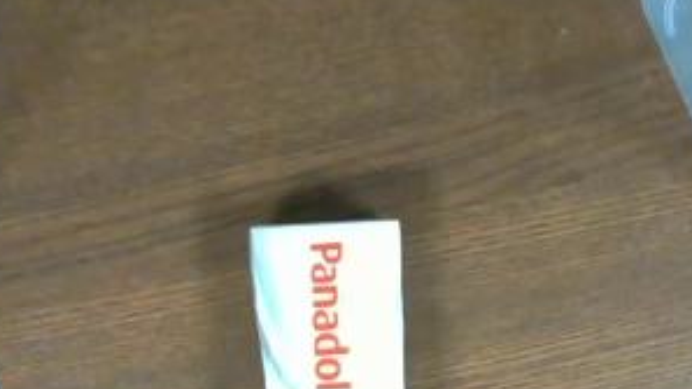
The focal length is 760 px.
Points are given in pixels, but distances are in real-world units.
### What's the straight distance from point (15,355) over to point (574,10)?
Approximately 24.7 cm.

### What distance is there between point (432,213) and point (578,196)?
Approximately 5.6 cm.

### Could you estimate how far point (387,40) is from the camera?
Approximately 29.4 cm.

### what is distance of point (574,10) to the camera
Approximately 29.4 cm.

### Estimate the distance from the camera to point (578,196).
Approximately 28.2 cm.

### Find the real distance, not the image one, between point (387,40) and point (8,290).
Approximately 16.8 cm.

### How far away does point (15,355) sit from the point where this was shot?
Approximately 27.9 cm.

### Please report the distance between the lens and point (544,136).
Approximately 28.6 cm.

